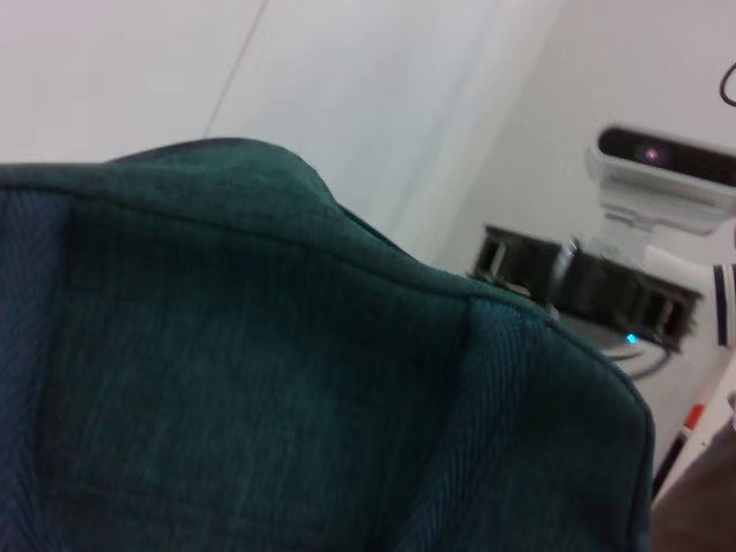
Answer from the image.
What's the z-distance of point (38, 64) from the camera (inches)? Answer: 18.4 inches
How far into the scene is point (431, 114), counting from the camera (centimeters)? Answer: 120.0 centimeters
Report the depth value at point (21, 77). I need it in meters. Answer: 0.460 meters
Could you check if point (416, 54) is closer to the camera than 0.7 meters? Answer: nope
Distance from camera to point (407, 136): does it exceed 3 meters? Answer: nope
